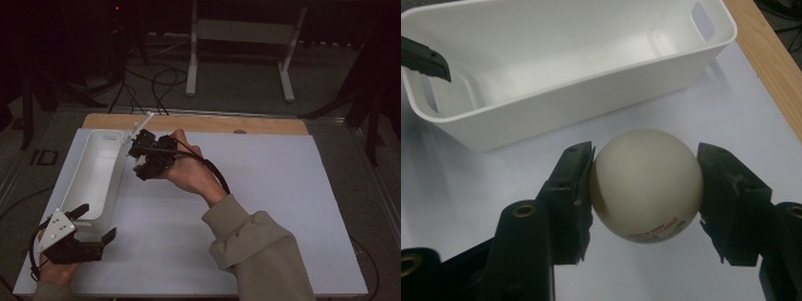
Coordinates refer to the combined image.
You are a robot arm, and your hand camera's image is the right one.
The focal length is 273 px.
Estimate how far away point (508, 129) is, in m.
0.237
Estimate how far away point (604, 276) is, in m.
0.258
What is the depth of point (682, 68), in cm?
26.5
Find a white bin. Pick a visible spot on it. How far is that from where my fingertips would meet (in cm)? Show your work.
Where the fingertips would meet: pixel (639, 165), depth ≈ 11.2 cm
White bin: pixel (559, 69), depth ≈ 31.6 cm
Ahead = object depth - fingertip depth = 31.6 - 11.2 = 20.4 cm
Right of the fingertips ≈ -7.6 cm
Down from the fingertips ≈ -10.0 cm
Distance = √(ahead² + right² + down²) = √(20.4² + (-7.6)² + (-10.0)²) = 24.0 cm
